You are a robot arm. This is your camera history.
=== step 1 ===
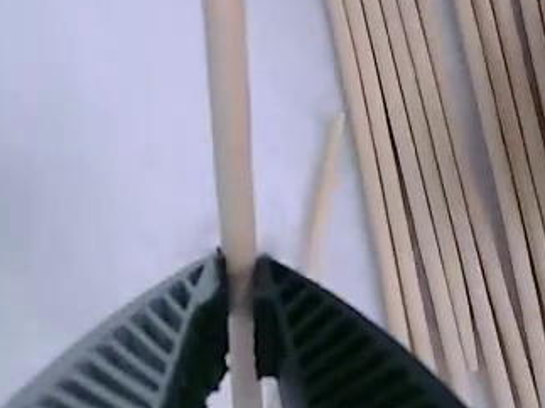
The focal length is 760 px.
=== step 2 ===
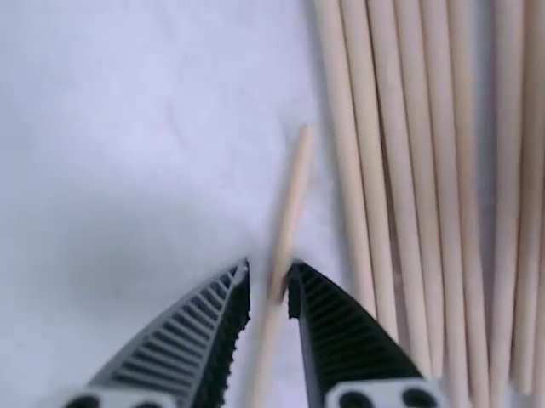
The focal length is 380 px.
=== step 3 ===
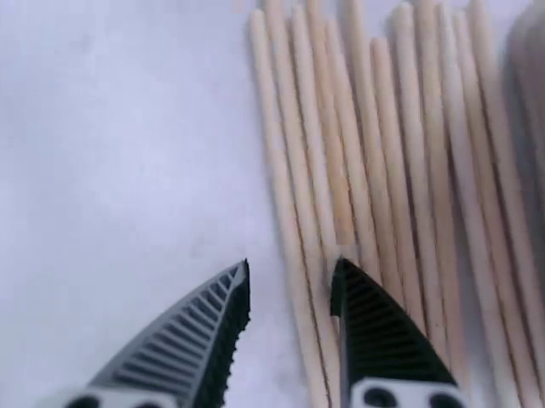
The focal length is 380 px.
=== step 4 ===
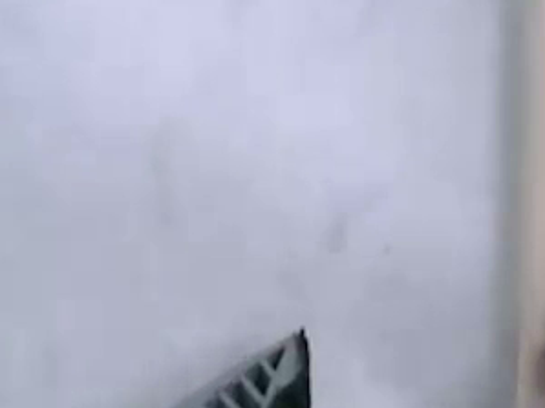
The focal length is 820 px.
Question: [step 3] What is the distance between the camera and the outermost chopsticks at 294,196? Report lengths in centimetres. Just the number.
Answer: 13.6

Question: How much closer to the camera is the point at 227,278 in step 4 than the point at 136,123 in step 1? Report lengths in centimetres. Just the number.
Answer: 14.2

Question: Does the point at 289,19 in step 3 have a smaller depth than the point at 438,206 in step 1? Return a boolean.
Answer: true

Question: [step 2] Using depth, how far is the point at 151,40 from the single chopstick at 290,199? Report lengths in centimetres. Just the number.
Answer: 5.9

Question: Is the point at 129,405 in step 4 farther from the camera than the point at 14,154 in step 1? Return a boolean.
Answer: false

